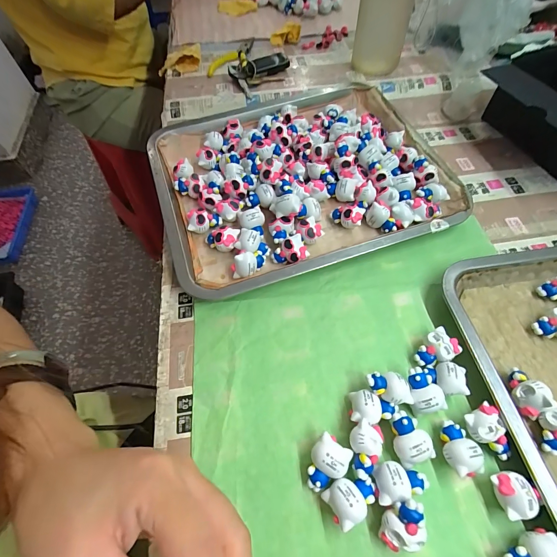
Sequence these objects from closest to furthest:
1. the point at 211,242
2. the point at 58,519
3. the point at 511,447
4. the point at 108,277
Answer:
the point at 58,519 < the point at 511,447 < the point at 211,242 < the point at 108,277

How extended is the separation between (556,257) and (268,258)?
0.882ft

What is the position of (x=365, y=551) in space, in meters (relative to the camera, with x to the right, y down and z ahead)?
(0.055, 0.173, 0.204)

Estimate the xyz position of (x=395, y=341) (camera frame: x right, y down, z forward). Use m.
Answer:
(0.100, 0.054, 0.276)

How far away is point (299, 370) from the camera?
265 mm

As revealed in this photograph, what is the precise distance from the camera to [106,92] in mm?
752

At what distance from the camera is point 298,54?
1.674 ft

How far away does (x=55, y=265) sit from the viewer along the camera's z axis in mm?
1303

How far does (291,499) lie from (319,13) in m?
0.716

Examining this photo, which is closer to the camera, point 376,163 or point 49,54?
point 376,163

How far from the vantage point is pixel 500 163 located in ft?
1.294

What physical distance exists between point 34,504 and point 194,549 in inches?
2.85

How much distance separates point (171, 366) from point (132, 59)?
2.607 ft

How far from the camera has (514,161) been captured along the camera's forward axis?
0.398 metres

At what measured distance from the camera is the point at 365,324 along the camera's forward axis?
286 millimetres

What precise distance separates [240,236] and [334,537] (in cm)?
24.7

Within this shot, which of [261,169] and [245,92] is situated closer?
[261,169]

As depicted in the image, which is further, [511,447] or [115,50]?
[115,50]

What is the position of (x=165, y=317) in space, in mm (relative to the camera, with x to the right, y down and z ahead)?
(-103, 36, 295)

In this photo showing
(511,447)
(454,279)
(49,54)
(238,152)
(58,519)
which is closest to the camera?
(58,519)

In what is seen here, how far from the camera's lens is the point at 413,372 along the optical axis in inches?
9.62

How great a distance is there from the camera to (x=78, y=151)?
5.629 ft

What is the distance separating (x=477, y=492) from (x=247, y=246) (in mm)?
259
